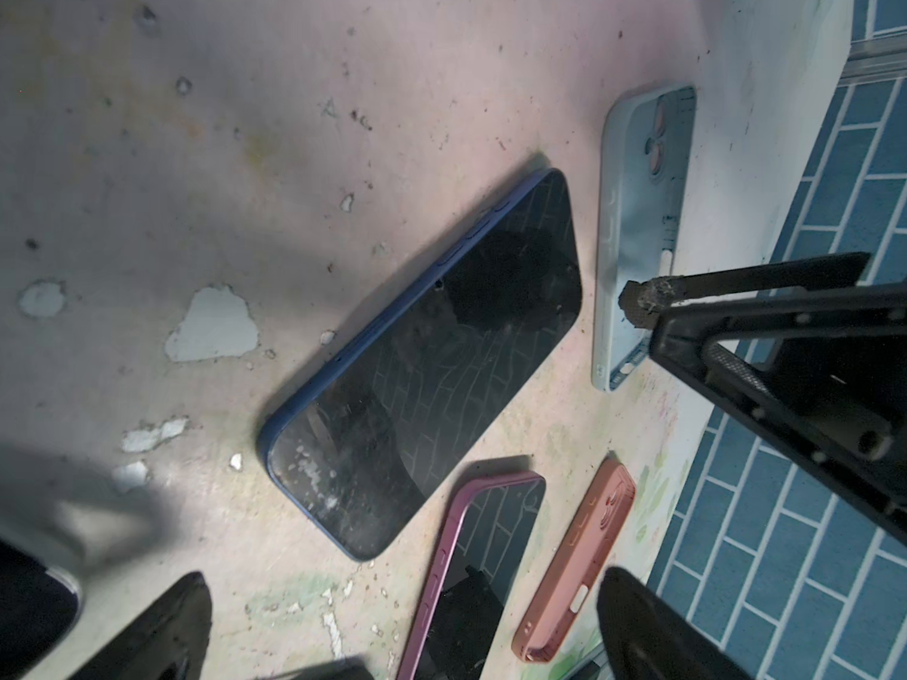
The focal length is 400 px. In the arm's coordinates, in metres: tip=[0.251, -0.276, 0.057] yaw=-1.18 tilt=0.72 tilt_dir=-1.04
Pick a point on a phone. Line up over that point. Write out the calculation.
Phone: at (371, 434)
Spot straight below the gripper: (313, 498)
Gap right in the image ≈ 0.022 m
Gap up in the image ≈ 0.011 m
Image right, in the arm's axes = (cos(yaw), sin(yaw)) = (cos(-1.18), sin(-1.18)) = (0.381, -0.925)
Image up, in the arm's axes = (-sin(yaw), cos(yaw)) = (0.925, 0.381)
Move = gap right × image right + gap up × image up = 0.022 × (0.381, -0.925) + 0.011 × (0.925, 0.381) = (0.019, -0.016) m
Target = tip + move = (0.251, -0.276) + (0.019, -0.016) = (0.270, -0.292) m
Distance to move = √(0.019² + (-0.016)²) = 0.025 m
Lined up to begin with (within 0.02 m)? 0.025 ≥ 0.02, so no
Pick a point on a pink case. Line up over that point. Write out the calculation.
Pink case: at (506, 479)
Spot straight below the gripper: (313, 498)
Gap right in the image ≈ 0.099 m
Gap up in the image ≈ -0.041 m (as if seen from straight overhead; perspective puts the point's pixel above the landing spot)
Image right, in the arm's axes = (cos(yaw), sin(yaw)) = (cos(-1.18), sin(-1.18)) = (0.381, -0.925)
Image up, in the arm's axes = (-sin(yaw), cos(yaw)) = (0.925, 0.381)
Move = gap right × image right + gap up × image up = 0.099 × (0.381, -0.925) + (-0.041) × (0.925, 0.381) = (0.000, -0.107) m
Target = tip + move = (0.251, -0.276) + (0.000, -0.107) = (0.251, -0.383) m
Distance to move = √(0.000² + (-0.107)²) = 0.107 m
Lined up to begin with (within 0.02 m)? 0.107 ≥ 0.02, so no
